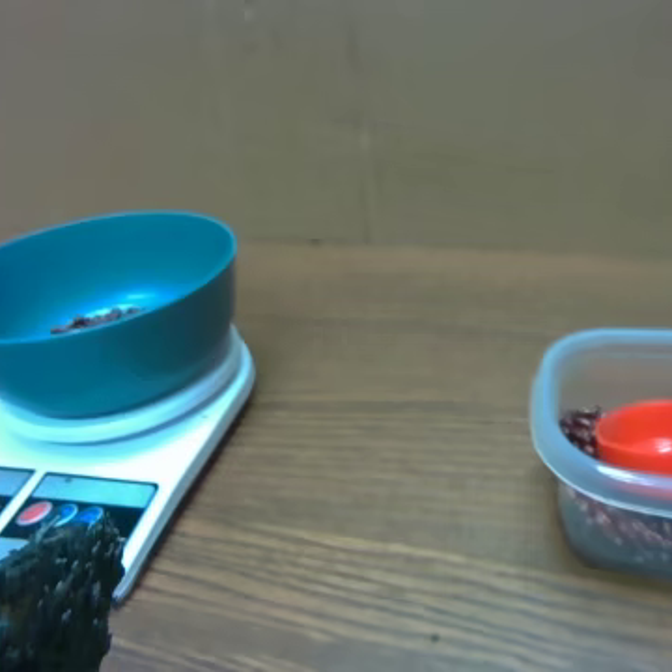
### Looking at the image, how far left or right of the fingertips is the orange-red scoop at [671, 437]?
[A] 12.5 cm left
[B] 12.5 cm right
B

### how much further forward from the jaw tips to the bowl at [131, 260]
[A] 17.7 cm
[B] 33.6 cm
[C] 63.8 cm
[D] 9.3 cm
B

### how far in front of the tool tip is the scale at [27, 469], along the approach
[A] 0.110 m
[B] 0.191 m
B

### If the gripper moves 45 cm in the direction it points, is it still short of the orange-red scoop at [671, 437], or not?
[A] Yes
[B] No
B

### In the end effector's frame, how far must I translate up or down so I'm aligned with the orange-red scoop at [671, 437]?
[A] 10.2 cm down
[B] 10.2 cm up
A

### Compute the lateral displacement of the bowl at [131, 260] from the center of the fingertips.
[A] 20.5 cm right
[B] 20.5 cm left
B

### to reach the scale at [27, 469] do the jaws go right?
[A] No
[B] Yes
A

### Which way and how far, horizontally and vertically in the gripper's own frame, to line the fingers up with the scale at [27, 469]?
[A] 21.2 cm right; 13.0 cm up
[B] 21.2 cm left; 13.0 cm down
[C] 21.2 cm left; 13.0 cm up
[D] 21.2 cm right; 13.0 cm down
B

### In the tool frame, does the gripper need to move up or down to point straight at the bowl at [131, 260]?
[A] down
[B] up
A

